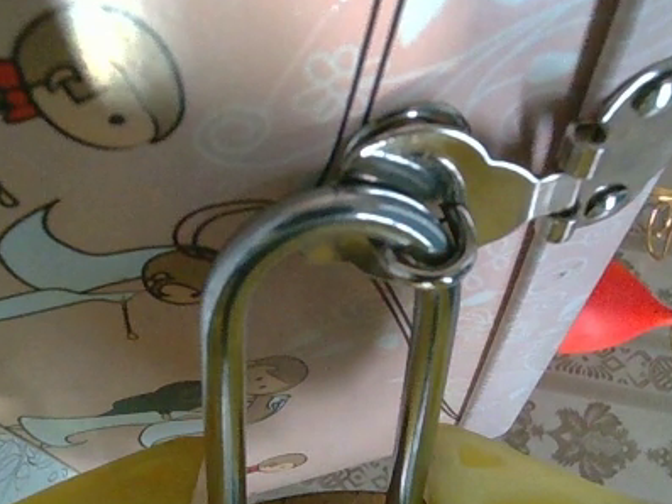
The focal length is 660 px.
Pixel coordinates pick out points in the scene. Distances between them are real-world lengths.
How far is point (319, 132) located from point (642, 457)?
1.958 feet

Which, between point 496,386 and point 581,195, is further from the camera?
point 496,386

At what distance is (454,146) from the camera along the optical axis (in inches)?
2.18

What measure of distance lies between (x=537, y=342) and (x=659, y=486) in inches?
21.13

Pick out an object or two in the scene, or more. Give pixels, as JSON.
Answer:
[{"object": "pink tin", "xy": [97, 22]}]

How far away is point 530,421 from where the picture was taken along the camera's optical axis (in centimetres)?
58.5

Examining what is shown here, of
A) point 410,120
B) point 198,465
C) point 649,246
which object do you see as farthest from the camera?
point 649,246

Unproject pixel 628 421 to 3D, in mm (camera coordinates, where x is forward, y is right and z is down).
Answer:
(575, 248, 144)

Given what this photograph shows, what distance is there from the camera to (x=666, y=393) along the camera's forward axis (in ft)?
1.894

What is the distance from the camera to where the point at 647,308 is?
446 mm

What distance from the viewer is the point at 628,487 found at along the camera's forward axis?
55.7cm

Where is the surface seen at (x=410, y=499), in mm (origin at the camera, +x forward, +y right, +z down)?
(79, 9, 29)

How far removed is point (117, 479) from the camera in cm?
7.7

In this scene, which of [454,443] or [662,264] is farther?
[662,264]

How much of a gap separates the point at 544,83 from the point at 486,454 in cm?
4.8

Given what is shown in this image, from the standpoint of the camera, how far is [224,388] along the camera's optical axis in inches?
2.65

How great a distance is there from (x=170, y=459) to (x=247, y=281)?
3.5cm

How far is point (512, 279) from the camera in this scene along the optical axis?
8.4 cm
